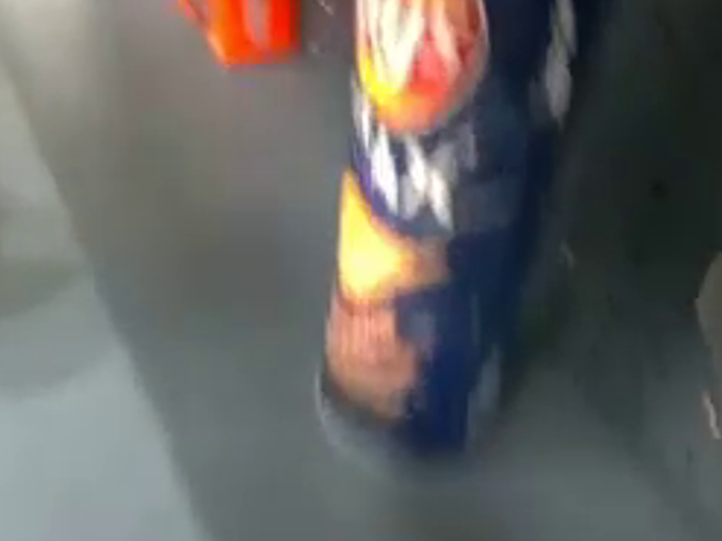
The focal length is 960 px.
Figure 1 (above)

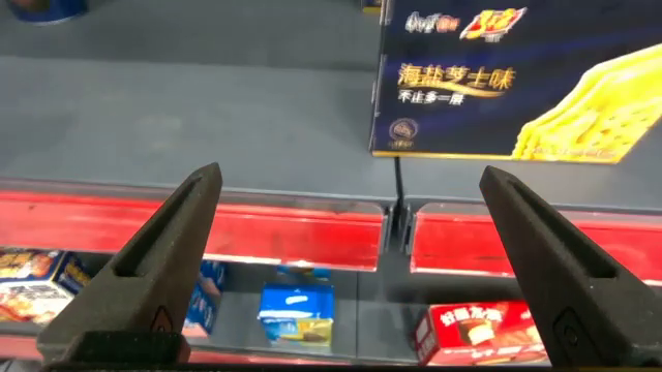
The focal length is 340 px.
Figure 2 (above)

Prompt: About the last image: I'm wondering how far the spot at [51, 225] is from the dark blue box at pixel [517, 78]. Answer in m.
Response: 0.309

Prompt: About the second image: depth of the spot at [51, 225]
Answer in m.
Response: 0.231

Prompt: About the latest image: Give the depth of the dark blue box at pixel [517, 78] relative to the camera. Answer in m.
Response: 0.181

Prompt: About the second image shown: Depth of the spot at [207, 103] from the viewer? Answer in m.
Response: 0.267

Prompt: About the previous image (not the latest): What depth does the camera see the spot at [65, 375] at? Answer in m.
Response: 0.356

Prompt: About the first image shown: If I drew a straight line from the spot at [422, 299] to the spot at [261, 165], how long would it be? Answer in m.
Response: 0.191

